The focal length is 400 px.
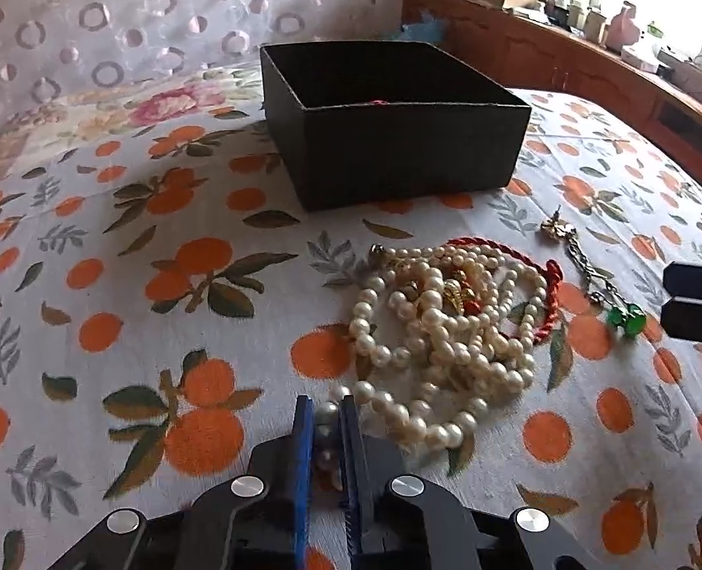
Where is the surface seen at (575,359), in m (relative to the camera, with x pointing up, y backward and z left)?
(-0.030, -0.150, -0.096)

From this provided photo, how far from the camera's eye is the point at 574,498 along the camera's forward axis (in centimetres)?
11.0

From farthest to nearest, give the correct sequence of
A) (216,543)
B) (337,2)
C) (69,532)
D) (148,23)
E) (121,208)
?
1. (337,2)
2. (148,23)
3. (121,208)
4. (69,532)
5. (216,543)

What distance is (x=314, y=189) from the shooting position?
189mm

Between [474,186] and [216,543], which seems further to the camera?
[474,186]

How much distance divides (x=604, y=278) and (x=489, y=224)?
2.78 inches

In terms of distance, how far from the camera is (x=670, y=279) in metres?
0.150

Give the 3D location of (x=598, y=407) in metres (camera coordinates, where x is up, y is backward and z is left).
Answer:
(-0.047, -0.135, -0.101)

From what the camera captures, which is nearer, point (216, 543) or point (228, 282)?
point (216, 543)

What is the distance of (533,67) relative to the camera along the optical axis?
1332mm

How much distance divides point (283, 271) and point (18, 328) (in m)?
0.132

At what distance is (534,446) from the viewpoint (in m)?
0.124

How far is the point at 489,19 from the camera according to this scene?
1.420 meters

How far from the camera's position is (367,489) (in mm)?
77

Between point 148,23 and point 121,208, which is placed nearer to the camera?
point 121,208

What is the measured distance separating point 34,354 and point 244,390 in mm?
100

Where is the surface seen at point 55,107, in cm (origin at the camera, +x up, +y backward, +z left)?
(58.1, -92.0, 91.0)

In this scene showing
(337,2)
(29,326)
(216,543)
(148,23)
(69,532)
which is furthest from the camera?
(337,2)

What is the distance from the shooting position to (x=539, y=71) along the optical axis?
1.312 m

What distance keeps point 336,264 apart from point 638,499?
0.534ft

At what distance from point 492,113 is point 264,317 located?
15.0cm

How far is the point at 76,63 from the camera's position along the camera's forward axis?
1367 millimetres

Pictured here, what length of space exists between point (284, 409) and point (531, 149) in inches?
10.31
